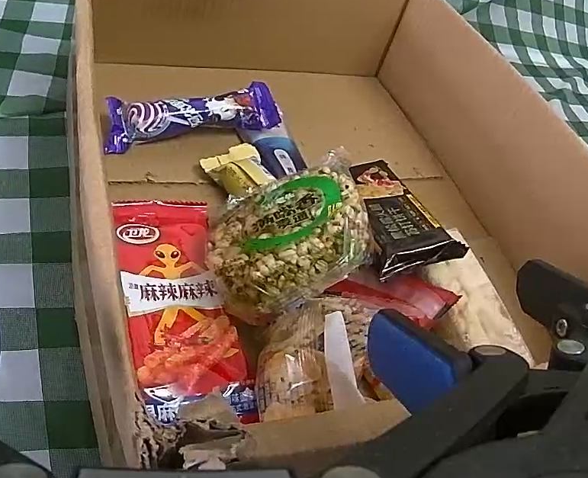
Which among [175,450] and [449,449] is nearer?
[449,449]

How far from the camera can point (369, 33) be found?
464mm

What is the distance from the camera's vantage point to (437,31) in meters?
0.43

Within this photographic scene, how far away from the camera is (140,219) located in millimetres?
297

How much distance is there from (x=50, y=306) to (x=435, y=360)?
0.809ft

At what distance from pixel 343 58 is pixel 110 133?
9.07 inches

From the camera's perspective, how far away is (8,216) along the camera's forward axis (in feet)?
1.07

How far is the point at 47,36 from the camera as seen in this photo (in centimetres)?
44.7

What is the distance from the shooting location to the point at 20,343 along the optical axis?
273 mm

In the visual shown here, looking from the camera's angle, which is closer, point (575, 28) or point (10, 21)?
point (10, 21)

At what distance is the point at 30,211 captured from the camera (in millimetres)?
334

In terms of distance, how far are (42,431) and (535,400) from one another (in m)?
0.23

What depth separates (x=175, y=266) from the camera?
0.29 metres

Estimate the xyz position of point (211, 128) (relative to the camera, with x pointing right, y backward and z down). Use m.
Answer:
(-0.056, -0.380, -0.075)

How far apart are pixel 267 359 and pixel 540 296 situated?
125 mm

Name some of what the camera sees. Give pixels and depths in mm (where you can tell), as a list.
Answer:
- clear puffed-grain pack (290,243)
- black packet (407,229): 318 mm
- open cardboard box (446,94): 427 mm
- red spicy packet (175,293): 277 mm
- purple bar (194,113): 354 mm

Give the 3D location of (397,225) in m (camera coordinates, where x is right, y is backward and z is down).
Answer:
(0.060, -0.322, -0.007)

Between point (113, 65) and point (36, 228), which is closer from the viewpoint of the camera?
point (36, 228)
